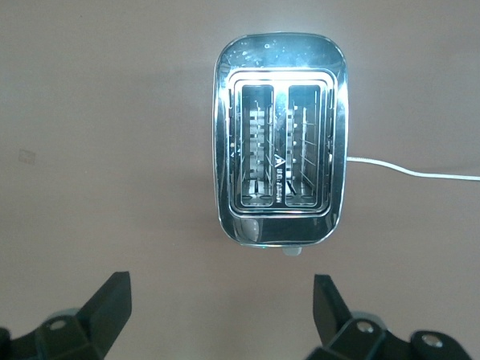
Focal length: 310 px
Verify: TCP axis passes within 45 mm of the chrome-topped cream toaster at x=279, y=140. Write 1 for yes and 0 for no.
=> 0
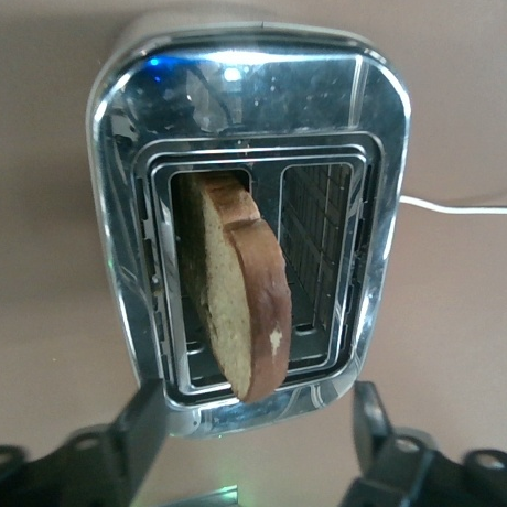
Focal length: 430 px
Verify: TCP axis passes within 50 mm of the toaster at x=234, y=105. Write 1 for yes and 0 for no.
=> 0
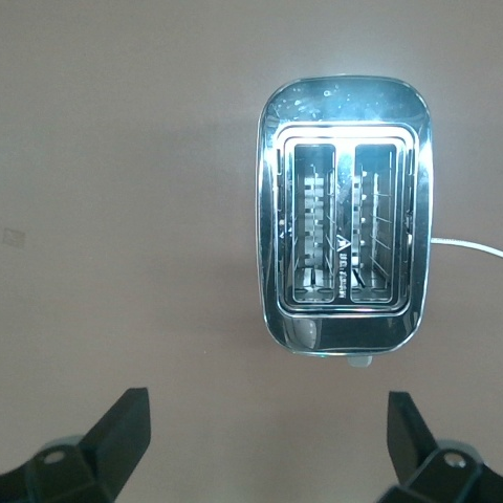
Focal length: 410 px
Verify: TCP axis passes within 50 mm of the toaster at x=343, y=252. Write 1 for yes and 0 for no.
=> 0
